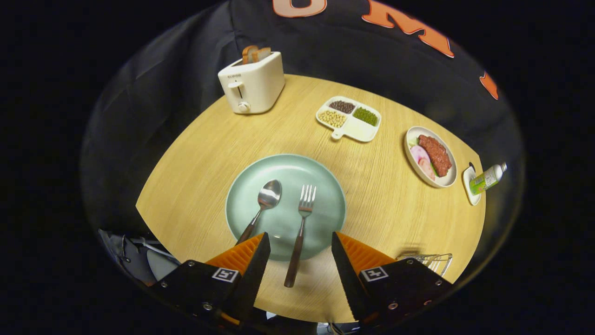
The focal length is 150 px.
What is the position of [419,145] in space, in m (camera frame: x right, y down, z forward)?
(0.314, -0.085, 0.312)

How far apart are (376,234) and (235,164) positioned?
13.10 inches

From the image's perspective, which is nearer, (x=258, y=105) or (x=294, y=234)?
(x=294, y=234)

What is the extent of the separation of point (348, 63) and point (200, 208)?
766 mm

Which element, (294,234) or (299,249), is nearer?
(299,249)

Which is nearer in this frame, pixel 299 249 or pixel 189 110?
pixel 299 249

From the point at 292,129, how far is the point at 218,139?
20.0 centimetres

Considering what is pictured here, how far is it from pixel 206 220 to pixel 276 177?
0.595 feet

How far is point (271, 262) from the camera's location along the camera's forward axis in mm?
221

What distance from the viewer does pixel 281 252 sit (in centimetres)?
21.9

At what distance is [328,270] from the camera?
0.209 meters

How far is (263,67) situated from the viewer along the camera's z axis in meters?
0.254

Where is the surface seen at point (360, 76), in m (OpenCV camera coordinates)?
(0.253, -0.478, 0.490)

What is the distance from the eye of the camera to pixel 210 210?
264 millimetres

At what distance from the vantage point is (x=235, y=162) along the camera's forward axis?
0.318 meters

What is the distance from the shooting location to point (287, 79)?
509 mm

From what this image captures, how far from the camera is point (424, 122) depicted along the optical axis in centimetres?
39.3
